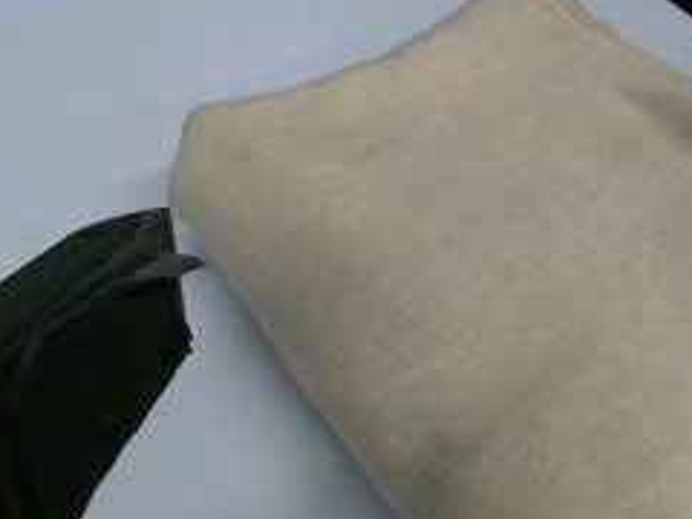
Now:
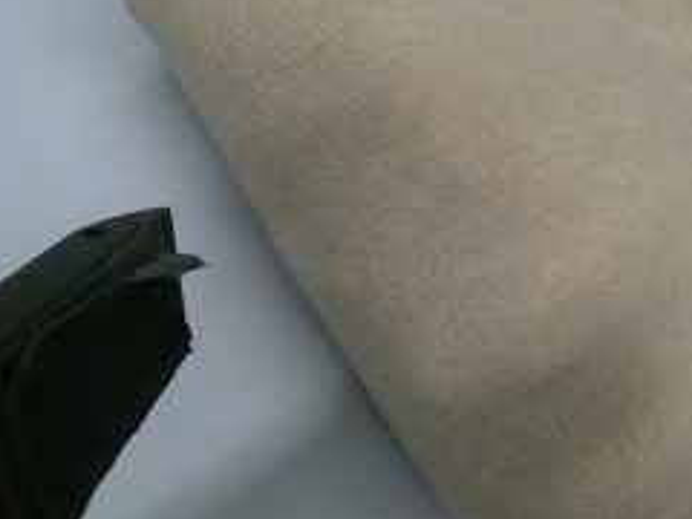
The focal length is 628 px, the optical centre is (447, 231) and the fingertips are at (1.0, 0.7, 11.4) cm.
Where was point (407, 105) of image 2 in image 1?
[363, 262]
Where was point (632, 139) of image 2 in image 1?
[530, 263]
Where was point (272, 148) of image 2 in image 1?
[277, 300]
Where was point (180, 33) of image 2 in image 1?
[209, 225]
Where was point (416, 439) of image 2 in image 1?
[393, 497]
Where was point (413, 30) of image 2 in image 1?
[366, 207]
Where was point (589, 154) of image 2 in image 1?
[495, 280]
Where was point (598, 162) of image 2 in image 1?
[501, 285]
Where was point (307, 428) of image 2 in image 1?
[308, 499]
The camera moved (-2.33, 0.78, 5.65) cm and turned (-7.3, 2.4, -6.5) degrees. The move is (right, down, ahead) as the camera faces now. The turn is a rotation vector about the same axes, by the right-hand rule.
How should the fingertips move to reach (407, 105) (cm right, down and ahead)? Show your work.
In image 1: (363, 262)
Lens distortion: small
With the camera's turn undone = (363, 262) rotated by (7.3, -2.4, 6.5) degrees = (337, 171)
Disparity in x = 337 - 407 = -70 px
Pixels from centre = 337 - 447 = -110 px
Depth = (focal length × move right - pixels from centre × move ahead) / disparity = (628 × (-2.33) - (-110) × 5.65) / (-70) = (-1463.24 - (-621.5)) / (-70) = -841.74 / (-70) = 12.0 cm
Right of the camera = (x - centre x) × depth / focal length = (407 - 447) × 12.0 / 628 = -0.8 cm
Down from the camera = (y - centre y) × depth / focal length = (105 - 231) × 12.0 / 628 = -2.4 cm
From the fingertips = (right, down, depth) - fingertips = (-0.8, -2.4, 12.0) - (1.0, 0.7, 11.4) = (-1.8, -3.1, 0.6) cm
If I closed now, would that point be between the fingertips? no
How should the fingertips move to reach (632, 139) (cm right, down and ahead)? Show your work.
In image 1: (530, 263)
Lens distortion: small
With the camera's turn undone = (530, 263) rotated by (7.3, -2.4, 6.5) degrees = (504, 191)
Disparity in x = 504 - 632 = -128 px
Pixels from centre = 504 - 447 = 57 px
Depth = (focal length × move right - pixels from centre × move ahead) / disparity = (628 × (-2.33) - 57 × 5.65) / (-128) = (-1463.24 - 322.05) / (-128) = -1785.29 / (-128) = 13.9 cm
Right of the camera = (x - centre x) × depth / focal length = (632 - 447) × 13.9 / 628 = 4.1 cm
Down from the camera = (y - centre y) × depth / focal length = (139 - 231) × 13.9 / 628 = -2.0 cm
From the fingertips = (right, down, depth) - fingertips = (4.1, -2.0, 13.9) - (1.0, 0.7, 11.4) = (3.1, -2.7, 2.5) cm
If I closed now, would that point be between the fingertips? no
